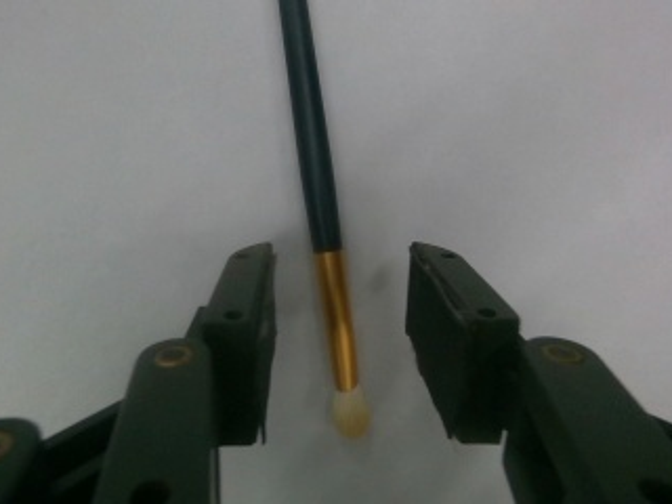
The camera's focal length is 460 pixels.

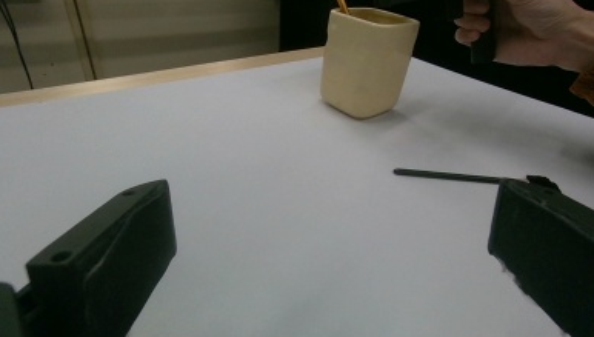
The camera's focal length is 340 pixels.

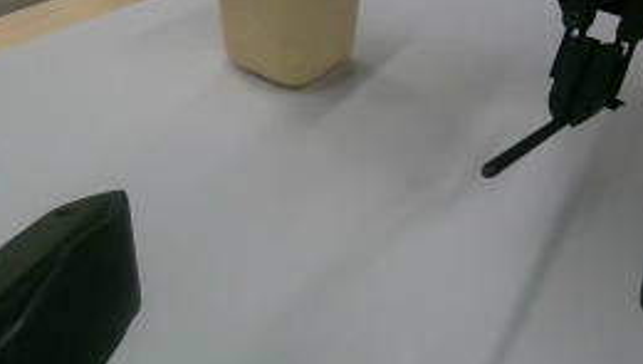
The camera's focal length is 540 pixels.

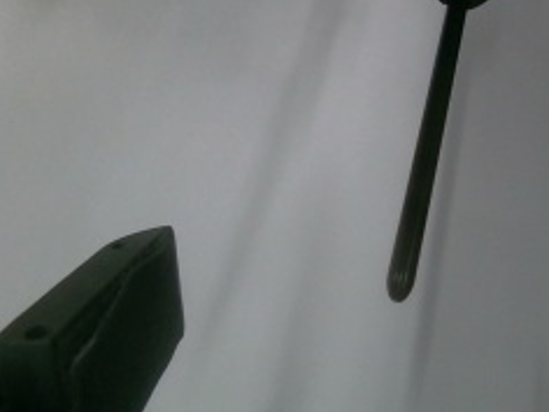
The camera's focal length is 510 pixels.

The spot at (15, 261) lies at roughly 19.3 centimeters from the camera.
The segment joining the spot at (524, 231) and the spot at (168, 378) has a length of 14.5 centimeters.
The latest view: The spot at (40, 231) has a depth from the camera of 19.7 centimeters.
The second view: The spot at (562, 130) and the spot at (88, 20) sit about 146.4 centimeters from each other.
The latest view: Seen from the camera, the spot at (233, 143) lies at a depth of 20.7 centimeters.
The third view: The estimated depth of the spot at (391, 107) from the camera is 38.4 centimeters.
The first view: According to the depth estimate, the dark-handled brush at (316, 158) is 10.9 centimeters from the camera.
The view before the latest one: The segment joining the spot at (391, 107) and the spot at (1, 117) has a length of 26.2 centimeters.
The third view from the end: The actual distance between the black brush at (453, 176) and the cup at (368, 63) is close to 14.6 centimeters.
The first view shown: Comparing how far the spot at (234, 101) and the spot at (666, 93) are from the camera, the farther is the spot at (666, 93).
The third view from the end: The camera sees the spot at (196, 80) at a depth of 45.1 centimeters.
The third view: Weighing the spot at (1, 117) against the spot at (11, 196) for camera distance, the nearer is the spot at (11, 196).
